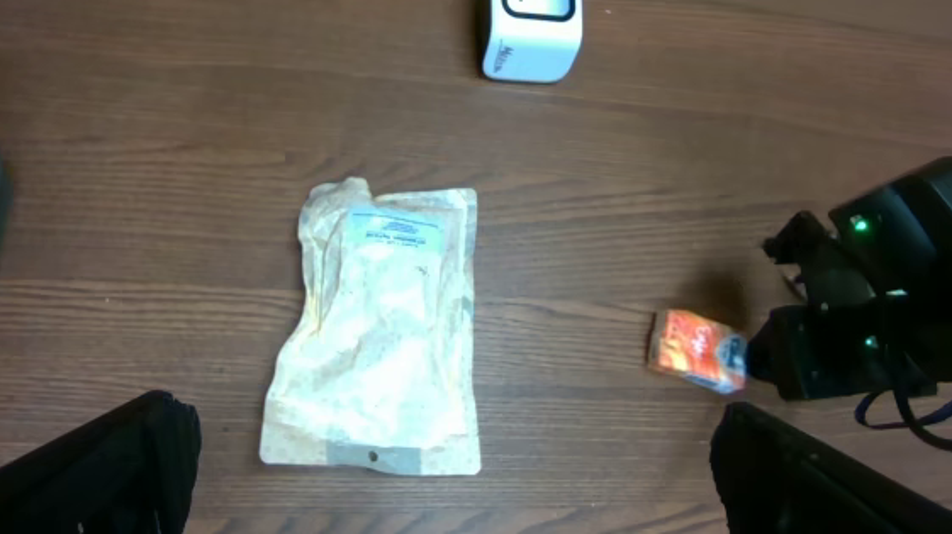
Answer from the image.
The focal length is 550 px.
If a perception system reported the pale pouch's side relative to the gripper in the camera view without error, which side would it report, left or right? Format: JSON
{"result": "left"}
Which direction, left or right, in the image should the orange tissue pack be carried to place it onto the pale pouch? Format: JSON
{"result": "left"}
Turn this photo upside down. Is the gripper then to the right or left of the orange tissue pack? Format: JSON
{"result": "right"}
